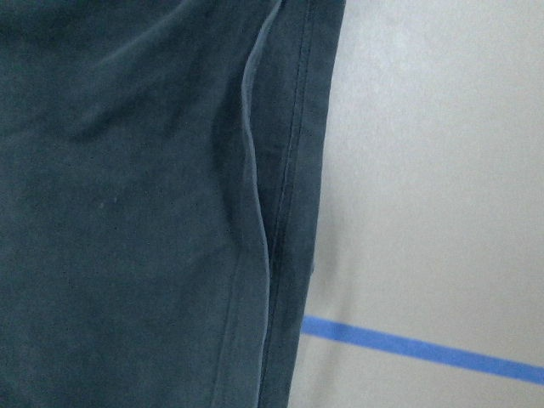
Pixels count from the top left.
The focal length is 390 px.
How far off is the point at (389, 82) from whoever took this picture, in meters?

0.233 m

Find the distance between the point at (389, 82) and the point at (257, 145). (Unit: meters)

0.090 m

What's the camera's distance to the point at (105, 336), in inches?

7.4 in

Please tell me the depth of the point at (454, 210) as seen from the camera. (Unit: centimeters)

23.2 cm

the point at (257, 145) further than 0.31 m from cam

no

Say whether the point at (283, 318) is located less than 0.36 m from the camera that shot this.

yes

